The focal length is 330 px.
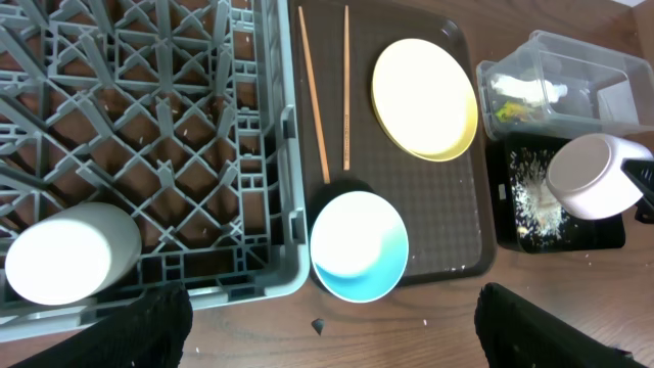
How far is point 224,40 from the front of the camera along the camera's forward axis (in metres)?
0.372

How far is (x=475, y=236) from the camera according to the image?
48.9cm

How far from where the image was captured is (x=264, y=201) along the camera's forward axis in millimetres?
368

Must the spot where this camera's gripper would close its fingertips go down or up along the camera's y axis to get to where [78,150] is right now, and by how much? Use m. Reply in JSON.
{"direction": "up", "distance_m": 0.065}

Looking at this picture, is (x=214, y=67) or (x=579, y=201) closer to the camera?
(x=214, y=67)

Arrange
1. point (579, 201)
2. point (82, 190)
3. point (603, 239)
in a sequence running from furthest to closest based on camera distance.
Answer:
1. point (603, 239)
2. point (579, 201)
3. point (82, 190)

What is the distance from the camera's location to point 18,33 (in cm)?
30.7

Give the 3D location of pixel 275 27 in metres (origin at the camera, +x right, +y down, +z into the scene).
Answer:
(-0.054, -0.157, 0.330)

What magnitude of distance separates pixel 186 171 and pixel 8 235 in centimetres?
15.2

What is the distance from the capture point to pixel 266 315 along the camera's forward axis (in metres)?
0.359

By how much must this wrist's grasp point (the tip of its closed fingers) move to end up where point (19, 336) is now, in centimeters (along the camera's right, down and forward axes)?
(-19.1, 6.1, 10.9)

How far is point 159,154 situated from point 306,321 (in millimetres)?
239

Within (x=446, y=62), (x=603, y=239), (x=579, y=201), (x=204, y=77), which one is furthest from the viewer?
(x=603, y=239)

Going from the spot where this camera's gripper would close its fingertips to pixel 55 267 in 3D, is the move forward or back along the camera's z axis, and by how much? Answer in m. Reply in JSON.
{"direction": "forward", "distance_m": 0.118}

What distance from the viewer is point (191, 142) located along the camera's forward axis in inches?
13.91

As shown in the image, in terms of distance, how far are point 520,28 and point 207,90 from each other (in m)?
0.592

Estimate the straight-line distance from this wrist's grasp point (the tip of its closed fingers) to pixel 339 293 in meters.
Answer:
0.268

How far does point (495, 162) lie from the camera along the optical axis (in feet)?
1.678

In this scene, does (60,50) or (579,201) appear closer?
(60,50)

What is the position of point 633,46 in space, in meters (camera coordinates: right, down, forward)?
(0.719, -0.327, 0.780)

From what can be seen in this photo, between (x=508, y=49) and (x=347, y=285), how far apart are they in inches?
20.38

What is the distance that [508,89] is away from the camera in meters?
0.512

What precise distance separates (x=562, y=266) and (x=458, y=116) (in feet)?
1.033

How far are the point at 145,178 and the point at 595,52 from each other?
69.4cm

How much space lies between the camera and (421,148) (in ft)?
1.556

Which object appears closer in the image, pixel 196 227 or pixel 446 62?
pixel 196 227

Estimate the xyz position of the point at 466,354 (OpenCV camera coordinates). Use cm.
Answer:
(18.8, 23.2, 45.1)
